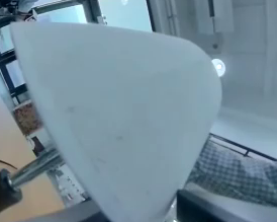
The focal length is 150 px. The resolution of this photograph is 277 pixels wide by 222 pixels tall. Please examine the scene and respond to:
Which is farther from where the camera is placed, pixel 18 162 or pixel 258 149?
pixel 258 149

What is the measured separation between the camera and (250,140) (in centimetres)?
281.6

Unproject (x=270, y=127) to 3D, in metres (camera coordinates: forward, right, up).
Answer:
(2.928, 3.217, -0.371)

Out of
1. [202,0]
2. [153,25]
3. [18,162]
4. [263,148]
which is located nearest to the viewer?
[18,162]

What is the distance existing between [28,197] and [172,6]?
481.9cm

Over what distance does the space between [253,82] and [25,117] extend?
5.209 metres

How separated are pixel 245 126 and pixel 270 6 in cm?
285.8

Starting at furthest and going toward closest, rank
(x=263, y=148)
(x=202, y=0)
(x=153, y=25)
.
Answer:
(x=153, y=25)
(x=202, y=0)
(x=263, y=148)

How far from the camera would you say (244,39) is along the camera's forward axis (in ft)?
9.690

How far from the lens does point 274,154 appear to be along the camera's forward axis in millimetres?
2285

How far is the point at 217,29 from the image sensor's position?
10.943 ft

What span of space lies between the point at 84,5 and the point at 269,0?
4135mm

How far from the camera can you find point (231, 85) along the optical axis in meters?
3.674

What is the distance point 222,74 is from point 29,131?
15.989 feet

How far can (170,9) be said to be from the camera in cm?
384.6

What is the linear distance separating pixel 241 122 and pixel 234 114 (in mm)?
397

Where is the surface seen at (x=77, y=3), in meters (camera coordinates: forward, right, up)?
(3.123, -1.484, 2.533)

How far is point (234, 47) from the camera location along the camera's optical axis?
126.31 inches

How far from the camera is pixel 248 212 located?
0.063 m

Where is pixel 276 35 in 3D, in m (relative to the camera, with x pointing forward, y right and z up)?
(2.348, 2.926, 1.682)

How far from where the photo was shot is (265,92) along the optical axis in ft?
9.781

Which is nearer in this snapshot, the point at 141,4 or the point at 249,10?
the point at 249,10
